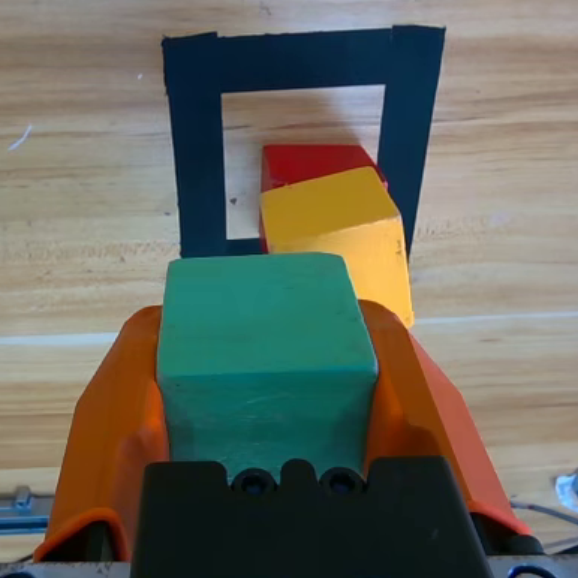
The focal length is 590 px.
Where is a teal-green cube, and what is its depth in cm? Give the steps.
Location: (264, 354)
Edges: (157, 370), (375, 360)
Span in the image = sqrt((375 - 157)**2 + (370 - 360)**2) = 218 px
Actual span ~ 4.0 cm
Distance = focal length * actual span / span in the image = 590 * 4.0 / 218 = 10.8 cm
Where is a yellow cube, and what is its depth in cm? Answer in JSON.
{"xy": [340, 213], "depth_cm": 17.3}
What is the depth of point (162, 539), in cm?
7.0
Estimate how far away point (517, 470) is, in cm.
34.3
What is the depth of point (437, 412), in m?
0.10
